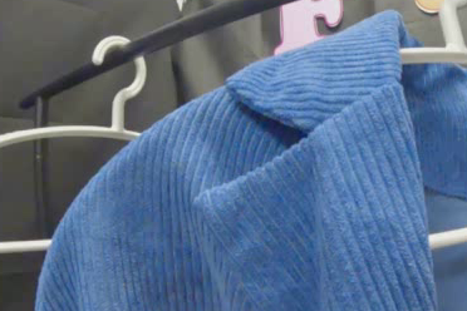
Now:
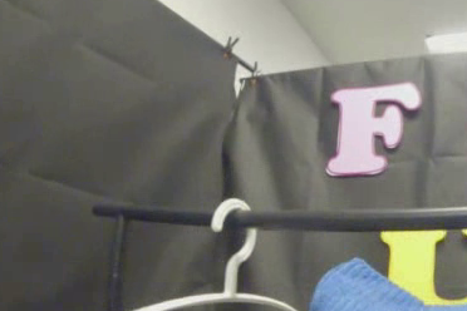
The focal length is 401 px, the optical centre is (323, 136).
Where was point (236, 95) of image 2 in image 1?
[180, 9]
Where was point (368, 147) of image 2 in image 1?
[310, 29]
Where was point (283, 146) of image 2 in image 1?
[228, 47]
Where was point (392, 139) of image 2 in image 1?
[333, 18]
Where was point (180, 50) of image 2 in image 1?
out of view
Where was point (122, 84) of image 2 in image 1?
[61, 17]
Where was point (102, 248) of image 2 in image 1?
[67, 174]
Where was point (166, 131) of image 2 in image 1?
hidden
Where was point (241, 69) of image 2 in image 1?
out of view
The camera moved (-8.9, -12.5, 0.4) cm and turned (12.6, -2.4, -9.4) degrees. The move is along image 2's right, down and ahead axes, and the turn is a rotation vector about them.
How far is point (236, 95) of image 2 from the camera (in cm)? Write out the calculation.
Match in image 1: (180, 9)
Lens distortion: too large to triangulate
Depth ≈ 149.9 cm
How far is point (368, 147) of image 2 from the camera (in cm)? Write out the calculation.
Match in image 1: (310, 29)
Lens distortion: too large to triangulate
Depth ≈ 117.5 cm
